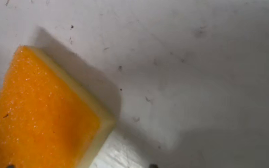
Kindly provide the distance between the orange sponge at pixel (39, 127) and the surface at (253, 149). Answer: 3.9 inches
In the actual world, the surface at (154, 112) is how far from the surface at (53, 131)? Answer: 2.1 inches
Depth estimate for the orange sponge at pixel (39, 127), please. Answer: 4.8 inches
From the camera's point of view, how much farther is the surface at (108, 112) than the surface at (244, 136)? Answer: 0.8 inches
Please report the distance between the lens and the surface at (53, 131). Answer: 4.7 inches
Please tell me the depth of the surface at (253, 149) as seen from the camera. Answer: 4.1 inches
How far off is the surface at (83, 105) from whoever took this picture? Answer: 4.5 inches
